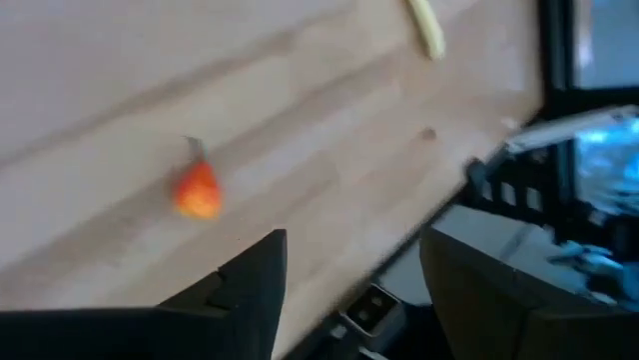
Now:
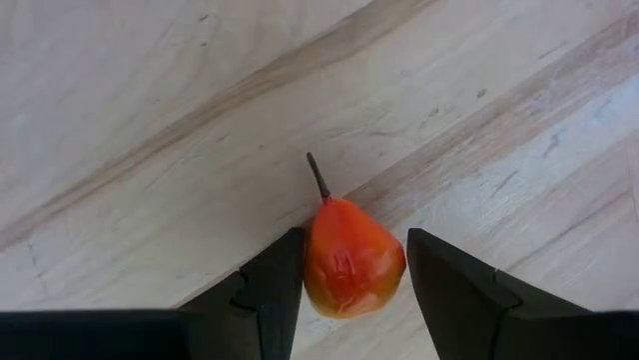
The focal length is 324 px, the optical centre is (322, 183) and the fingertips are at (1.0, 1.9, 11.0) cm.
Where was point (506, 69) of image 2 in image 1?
[254, 113]
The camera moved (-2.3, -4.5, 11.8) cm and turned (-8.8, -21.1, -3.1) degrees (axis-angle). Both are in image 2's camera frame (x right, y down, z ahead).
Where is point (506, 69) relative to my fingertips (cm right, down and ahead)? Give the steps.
Same point in image 1: (254, 113)
Lens distortion: small
Without the rotation = (254, 113) rotated by (8.8, 21.1, 3.1) degrees = (380, 58)
Shift in x = 380 - 506 = -126 px
Pixels from centre = 380 - 322 = 58 px
Depth = (focal length * move right - pixels from centre * move ahead) / shift = (324 * (-2.3) - 58 * 11.8) / (-126) = (-745.2 - 684.4) / (-126) = -1429.6 / (-126) = 11.3 cm
Right of the camera = (x - centre x) * depth / focal length = (506 - 322) * 11.3 / 324 = 6.4 cm
Down from the camera = (y - centre y) * depth / focal length = (69 - 183) * 11.3 / 324 = -4.0 cm
Offset = (right, down, depth) - fingertips = (6.4, -4.0, 11.3) - (1.0, 1.9, 11.0) = (5.4, -5.9, 0.3) cm
If I closed now, would that point be between the fingertips? no
